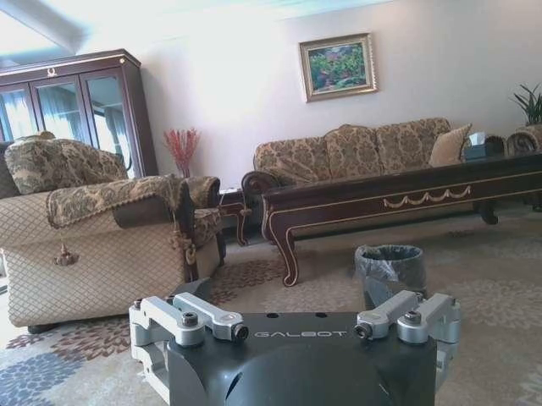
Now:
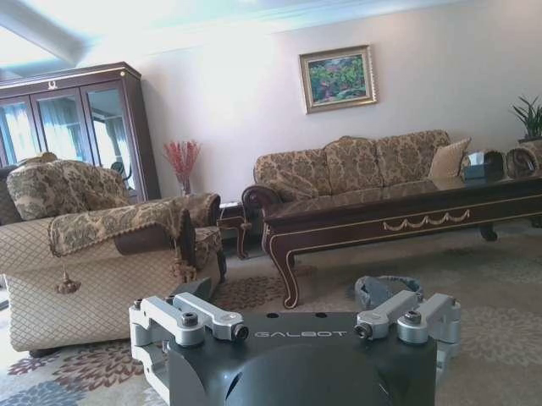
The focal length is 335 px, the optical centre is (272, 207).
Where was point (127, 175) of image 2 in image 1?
[127, 166]
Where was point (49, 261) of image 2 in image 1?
[47, 234]
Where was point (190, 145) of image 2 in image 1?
[189, 133]
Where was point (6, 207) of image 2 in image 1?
[4, 181]
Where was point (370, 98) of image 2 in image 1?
[370, 86]
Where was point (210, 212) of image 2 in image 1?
[209, 194]
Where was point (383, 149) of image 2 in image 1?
[383, 137]
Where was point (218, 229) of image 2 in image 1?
[217, 210]
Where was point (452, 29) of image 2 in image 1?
[453, 16]
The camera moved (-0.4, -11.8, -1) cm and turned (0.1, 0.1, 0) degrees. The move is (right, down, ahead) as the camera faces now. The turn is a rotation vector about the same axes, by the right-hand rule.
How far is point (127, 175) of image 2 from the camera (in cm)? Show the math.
In image 1: (127, 166)
Lens distortion: small
Corrected for the turn = (127, 166) rotated by (-0.1, -0.1, 0) degrees = (126, 167)
Disparity in y = 167 - 175 = -8 px, too small to triangulate
Depth ≈ 344.9 cm
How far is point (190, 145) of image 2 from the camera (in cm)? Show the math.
In image 1: (189, 133)
Lens distortion: small
Corrected for the turn = (189, 133) rotated by (-0.1, -0.1, 0) degrees = (188, 134)
Disparity in y = 134 - 145 = -11 px
Pixels from centre = 134 - 207 = -73 px
Depth = (focal length * move down - pixels from centre * move ahead) / disparity = (335 * (-11.8) - (-73) * (-1)) / (-11) = (-3953 - 73) / (-11) = -4026 / (-11) = 366.0 cm
